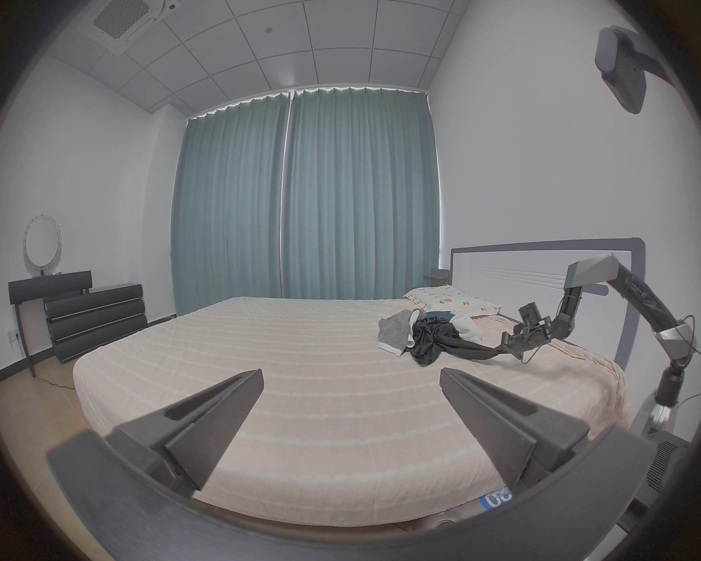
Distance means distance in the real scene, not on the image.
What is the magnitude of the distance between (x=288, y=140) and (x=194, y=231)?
5.164 feet

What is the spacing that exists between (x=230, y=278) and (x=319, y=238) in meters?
1.155

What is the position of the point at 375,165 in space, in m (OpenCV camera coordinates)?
(0.276, -1.223, 1.832)

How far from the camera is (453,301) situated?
1069 mm

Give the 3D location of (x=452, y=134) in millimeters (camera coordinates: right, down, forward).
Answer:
(978, -1391, 1392)

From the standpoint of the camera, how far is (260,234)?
6.285ft

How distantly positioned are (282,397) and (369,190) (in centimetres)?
193.6

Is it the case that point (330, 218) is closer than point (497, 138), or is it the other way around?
point (497, 138)

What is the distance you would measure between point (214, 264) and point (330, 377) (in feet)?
7.136

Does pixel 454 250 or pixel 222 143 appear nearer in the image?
pixel 454 250

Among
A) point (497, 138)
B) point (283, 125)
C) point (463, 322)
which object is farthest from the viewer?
point (283, 125)

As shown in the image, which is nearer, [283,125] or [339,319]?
[339,319]

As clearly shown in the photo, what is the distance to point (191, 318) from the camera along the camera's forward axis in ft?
3.102

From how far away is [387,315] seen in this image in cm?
114.8

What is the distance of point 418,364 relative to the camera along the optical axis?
0.587 metres

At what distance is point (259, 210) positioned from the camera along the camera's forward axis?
6.181 feet

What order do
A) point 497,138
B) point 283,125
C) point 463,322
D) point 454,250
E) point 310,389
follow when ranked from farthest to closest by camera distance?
1. point 283,125
2. point 454,250
3. point 497,138
4. point 463,322
5. point 310,389

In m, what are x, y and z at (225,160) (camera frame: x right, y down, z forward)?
(-1.516, -1.450, 1.803)

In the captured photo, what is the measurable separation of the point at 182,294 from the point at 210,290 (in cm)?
52.7

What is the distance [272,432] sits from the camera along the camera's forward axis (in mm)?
306

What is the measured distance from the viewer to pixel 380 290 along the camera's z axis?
6.540 feet

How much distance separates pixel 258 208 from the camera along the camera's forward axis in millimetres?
1881

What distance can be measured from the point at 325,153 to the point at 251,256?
138.8 centimetres
